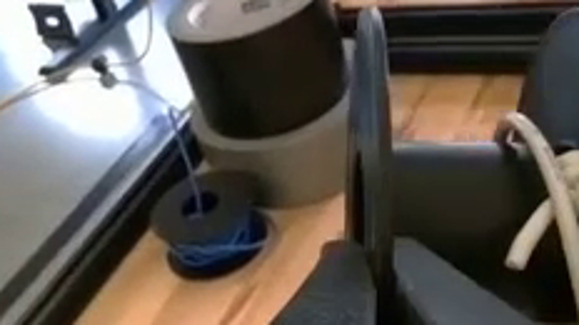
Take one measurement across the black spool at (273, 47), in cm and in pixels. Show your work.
Actual size ≈ 9.9 cm
Edge pixels: (188, 78), (336, 25)
Size in pixels = √((336 − 188)² + (78 − 25)²) = 157 px
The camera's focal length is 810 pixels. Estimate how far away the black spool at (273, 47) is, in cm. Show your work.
Depth = focal length × actual size ÷ size in pixels = 810 × 9.9 ÷ 157 = 51.1 cm
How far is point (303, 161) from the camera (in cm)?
51.8
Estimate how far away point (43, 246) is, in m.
2.12
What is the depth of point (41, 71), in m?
3.05
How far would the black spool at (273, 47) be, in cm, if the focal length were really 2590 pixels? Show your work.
Depth = focal length × actual size ÷ size in pixels = 2590 × 9.9 ÷ 157 = 163.3 cm
